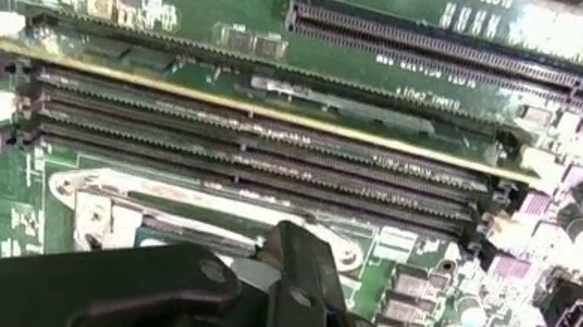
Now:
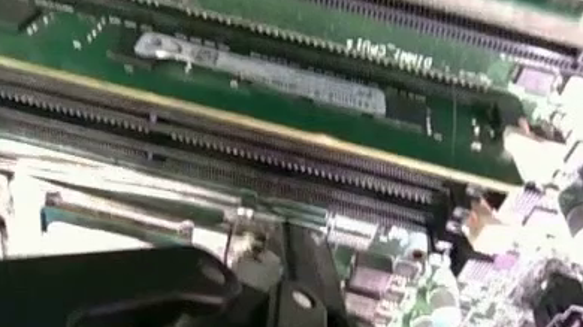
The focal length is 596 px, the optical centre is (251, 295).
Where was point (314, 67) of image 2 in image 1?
[376, 105]
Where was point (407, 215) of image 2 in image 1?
[440, 228]
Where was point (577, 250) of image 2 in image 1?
[577, 256]
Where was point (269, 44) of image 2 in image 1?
[339, 88]
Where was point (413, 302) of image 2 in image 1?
[442, 311]
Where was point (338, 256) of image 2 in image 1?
[380, 268]
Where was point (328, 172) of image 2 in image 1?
[379, 191]
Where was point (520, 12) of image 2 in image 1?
[527, 62]
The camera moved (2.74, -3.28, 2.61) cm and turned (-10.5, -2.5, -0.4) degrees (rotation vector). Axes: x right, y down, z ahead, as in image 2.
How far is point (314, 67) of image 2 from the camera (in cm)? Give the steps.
In image 1: (376, 105)
Lens distortion: small
Corrected for the turn = (376, 105) rotated by (10.5, 2.5, 0.4) degrees = (417, -26)
Disparity in x = 417 − 314 = 103 px
Pixels from centre = 417 − 251 = 166 px
Depth = (focal length × move right − pixels from centre × move ahead) ÷ disparity = (596 × 2.74 − 166 × 2.61) ÷ 103 = (1633.04 − 433.26) ÷ 103 = 1199.78 ÷ 103 = 11.6 cm
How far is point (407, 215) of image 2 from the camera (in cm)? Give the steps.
In image 1: (440, 228)
Lens distortion: small
Corrected for the turn = (440, 228) rotated by (10.5, 2.5, 0.4) degrees = (478, 113)
Disparity in y = 113 − 215 = -102 px
Pixels from centre = 113 − 295 = -182 px
Depth = (focal length × move down − pixels from centre × move ahead) ÷ disparity = (596 × (-3.28) − (-182) × 2.61) ÷ (-102) = (-1954.88 − (-475.02)) ÷ (-102) = -1479.86 ÷ (-102) = 14.5 cm
